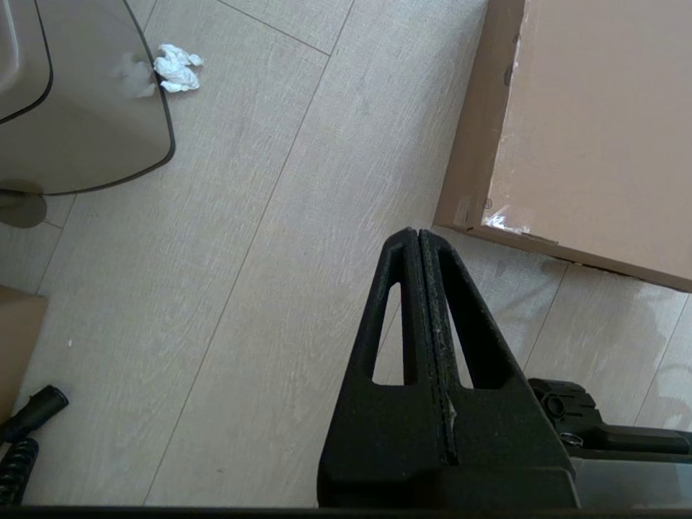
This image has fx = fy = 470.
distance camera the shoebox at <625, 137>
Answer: 49 centimetres
